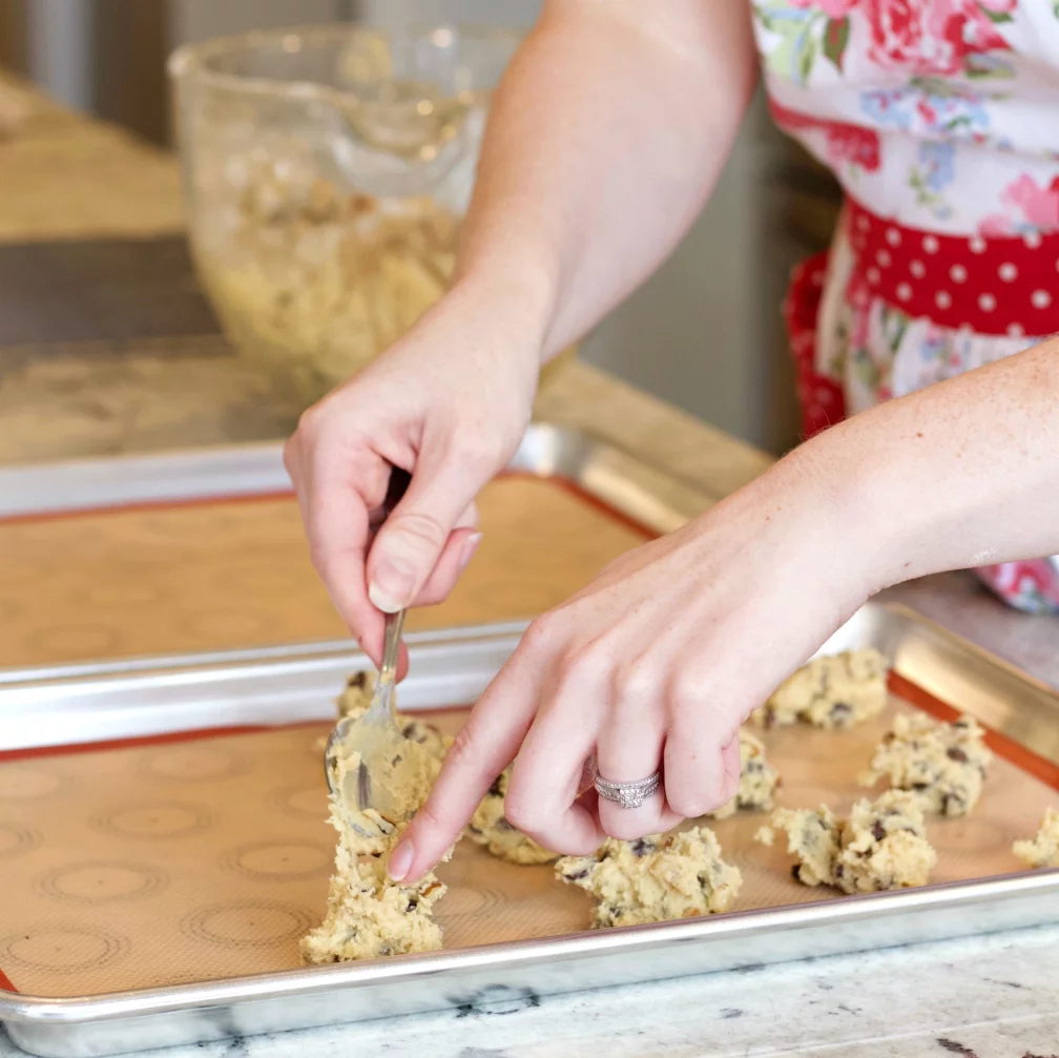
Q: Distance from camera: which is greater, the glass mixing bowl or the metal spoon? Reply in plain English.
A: Between the glass mixing bowl and the metal spoon, the greater distance from the camera belongs to the glass mixing bowl.
